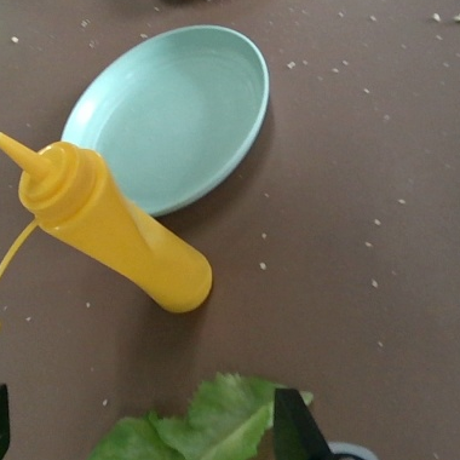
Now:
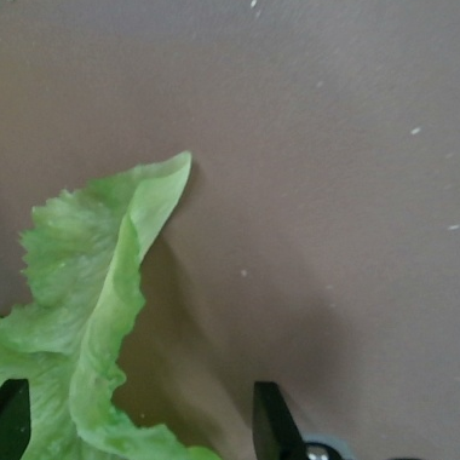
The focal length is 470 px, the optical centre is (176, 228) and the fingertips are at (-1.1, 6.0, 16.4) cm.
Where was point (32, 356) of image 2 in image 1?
[165, 448]
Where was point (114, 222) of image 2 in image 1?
[254, 406]
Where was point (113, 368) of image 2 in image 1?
out of view
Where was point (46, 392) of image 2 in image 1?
out of view
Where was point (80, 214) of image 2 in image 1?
[238, 390]
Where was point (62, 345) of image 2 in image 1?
[188, 453]
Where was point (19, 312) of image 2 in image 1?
[174, 421]
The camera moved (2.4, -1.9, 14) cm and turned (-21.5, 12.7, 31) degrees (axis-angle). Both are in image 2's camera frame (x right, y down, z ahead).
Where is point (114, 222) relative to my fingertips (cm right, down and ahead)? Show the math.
Match in image 1: (254, 406)
Lens distortion: small
Corrected for the turn = (254, 406) rotated by (21.5, -12.7, -31) degrees = (181, 194)
Shift in x = 181 - 114 = 67 px
Pixels from centre = 181 - 176 = 5 px
Depth = (focal length * move right - pixels from centre * move ahead) / shift = (470 * 2.4 - 5 * 14) / 67 = (1128 - 70) / 67 = 1058 / 67 = 15.8 cm
Right of the camera = (x - centre x) * depth / focal length = (114 - 176) * 15.8 / 470 = -2.1 cm
Down from the camera = (y - centre y) * depth / focal length = (222 - 228) * 15.8 / 470 = -0.2 cm
From the fingertips = (right, down, depth) - fingertips = (-2.1, -0.2, 15.8) - (-1.1, 6.0, 16.4) = (-1.0, -6.2, -0.6) cm
Between the fingers? no
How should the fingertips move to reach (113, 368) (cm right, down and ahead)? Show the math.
Match in image 1: out of view, so can't triangulate
Estimated depth: about 14.5 cm
Right of the camera = (x - centre x) * depth / focal length = (113 - 176) * 14.5 / 470 = -1.9 cm
Down from the camera = (y - centre y) * depth / focal length = (368 - 228) * 14.5 / 470 = 4.3 cm
From the fingertips = (right, down, depth) - fingertips = (-1.9, 4.3, 14.5) - (-1.1, 6.0, 16.4) = (-0.8, -1.7, -1.9) cm
Between the fingers? no
